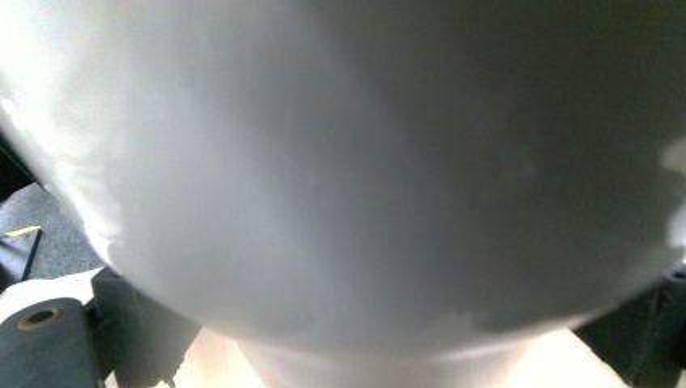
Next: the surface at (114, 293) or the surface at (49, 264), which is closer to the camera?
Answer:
the surface at (114, 293)
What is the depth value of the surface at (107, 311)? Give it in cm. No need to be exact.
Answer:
roughly 7 cm
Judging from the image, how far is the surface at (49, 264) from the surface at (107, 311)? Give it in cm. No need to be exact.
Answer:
roughly 162 cm
